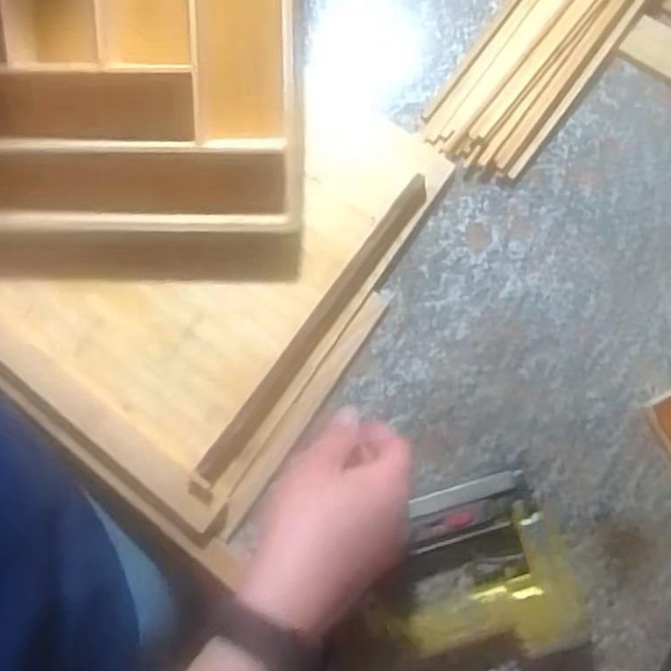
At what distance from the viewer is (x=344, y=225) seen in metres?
0.602

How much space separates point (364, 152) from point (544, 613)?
0.409 meters

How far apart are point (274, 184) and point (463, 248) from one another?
188 mm

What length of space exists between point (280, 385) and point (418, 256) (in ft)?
0.560

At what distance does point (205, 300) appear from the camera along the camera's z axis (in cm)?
61.1

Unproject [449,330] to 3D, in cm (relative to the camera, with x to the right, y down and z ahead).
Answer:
(10.4, -1.0, 61.2)

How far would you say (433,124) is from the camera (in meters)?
0.617

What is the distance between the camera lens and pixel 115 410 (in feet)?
1.994

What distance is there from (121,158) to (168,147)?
43mm

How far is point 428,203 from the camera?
0.603 metres

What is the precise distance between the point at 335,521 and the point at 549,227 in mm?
338

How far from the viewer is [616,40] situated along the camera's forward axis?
606mm

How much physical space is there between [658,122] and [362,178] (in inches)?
11.58

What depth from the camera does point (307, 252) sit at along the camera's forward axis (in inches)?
23.62

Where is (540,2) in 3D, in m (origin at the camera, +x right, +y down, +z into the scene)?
(0.202, -0.329, 0.597)

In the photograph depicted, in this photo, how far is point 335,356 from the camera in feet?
1.994

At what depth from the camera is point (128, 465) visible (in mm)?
596

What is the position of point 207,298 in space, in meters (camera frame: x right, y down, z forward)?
(-0.115, -0.039, 0.611)
